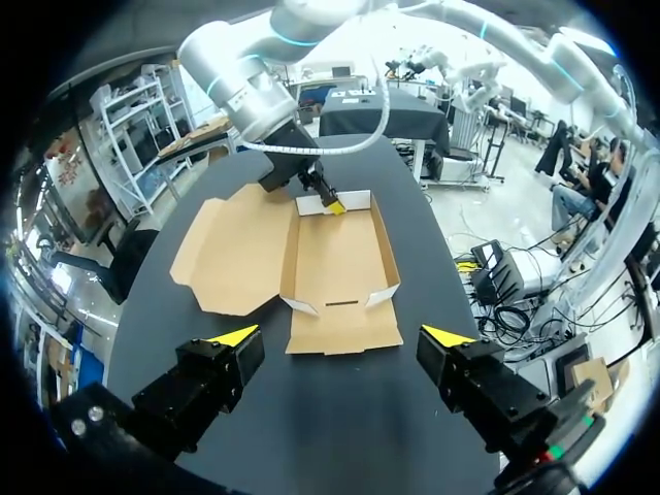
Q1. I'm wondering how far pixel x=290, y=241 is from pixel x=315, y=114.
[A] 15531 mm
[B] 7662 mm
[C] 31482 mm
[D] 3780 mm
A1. D

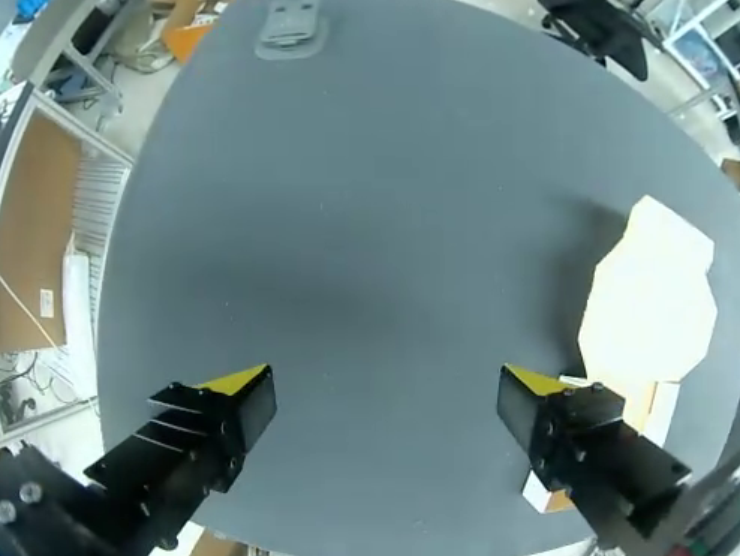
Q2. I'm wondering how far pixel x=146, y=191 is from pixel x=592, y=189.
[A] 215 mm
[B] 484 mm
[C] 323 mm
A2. B

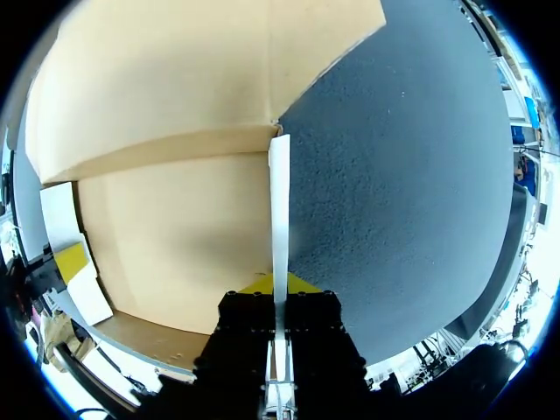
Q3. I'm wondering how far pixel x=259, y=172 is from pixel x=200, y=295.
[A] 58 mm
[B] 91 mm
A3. B

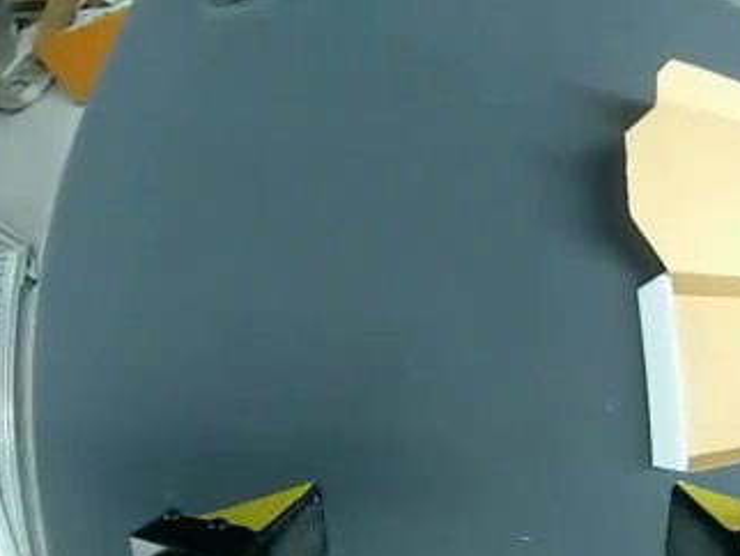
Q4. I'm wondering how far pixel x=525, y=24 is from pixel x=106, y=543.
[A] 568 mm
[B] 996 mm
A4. A

